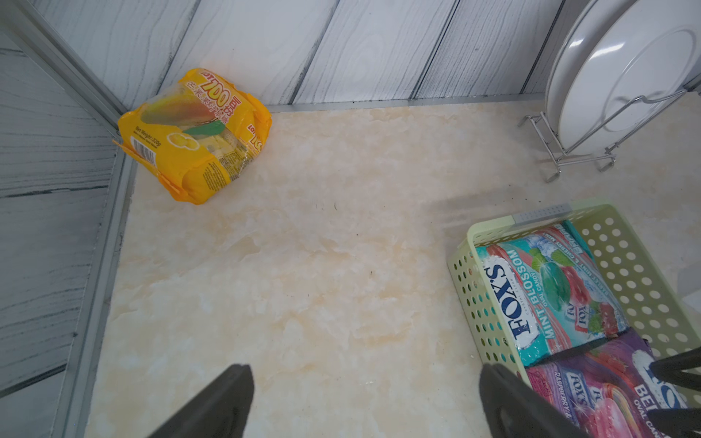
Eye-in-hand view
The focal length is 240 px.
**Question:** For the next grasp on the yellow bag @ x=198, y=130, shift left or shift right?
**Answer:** left

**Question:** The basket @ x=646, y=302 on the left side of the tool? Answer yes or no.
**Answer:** no

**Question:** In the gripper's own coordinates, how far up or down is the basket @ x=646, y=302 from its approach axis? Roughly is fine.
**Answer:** down 11 cm

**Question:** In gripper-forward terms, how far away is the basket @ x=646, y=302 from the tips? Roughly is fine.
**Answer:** 16 cm

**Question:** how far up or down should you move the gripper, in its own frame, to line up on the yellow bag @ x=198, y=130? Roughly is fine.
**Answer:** up 5 cm

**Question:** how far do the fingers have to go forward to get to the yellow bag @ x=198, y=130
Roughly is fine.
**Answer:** 29 cm

